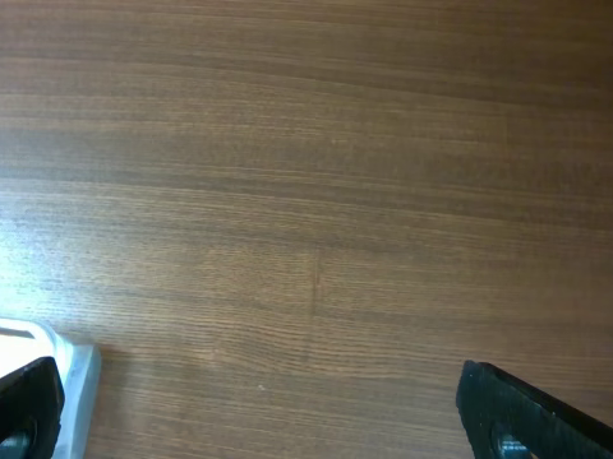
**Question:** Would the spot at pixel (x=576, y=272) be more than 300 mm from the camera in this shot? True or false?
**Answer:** true

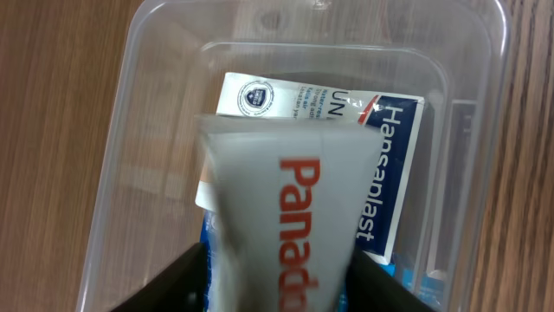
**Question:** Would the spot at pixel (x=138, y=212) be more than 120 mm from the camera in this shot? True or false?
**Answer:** true

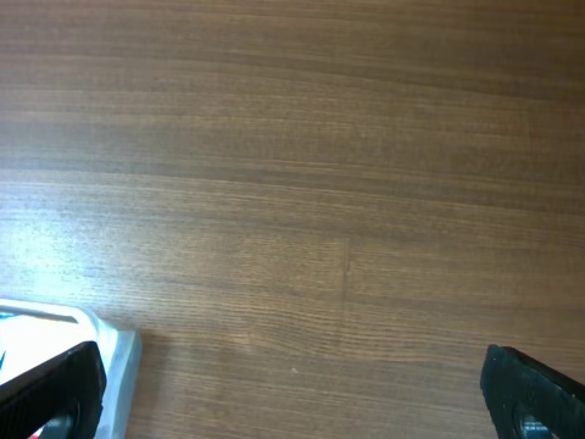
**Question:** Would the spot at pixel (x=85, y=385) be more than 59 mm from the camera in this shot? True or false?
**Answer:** true

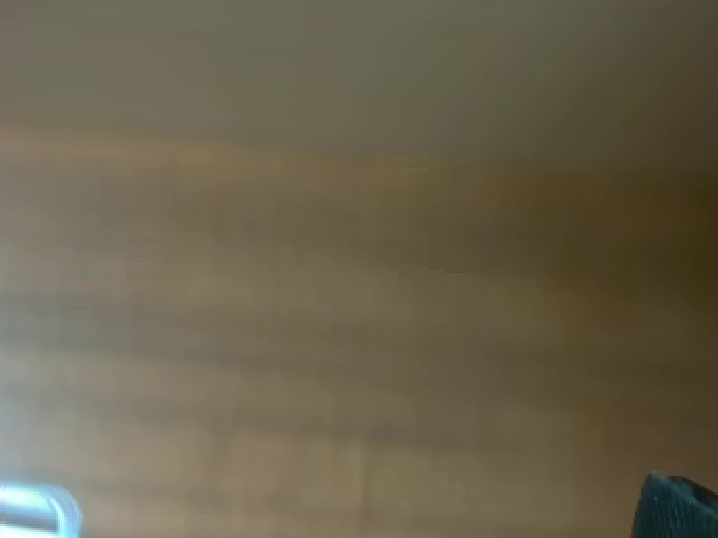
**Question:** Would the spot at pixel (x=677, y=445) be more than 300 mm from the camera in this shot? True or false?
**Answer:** true

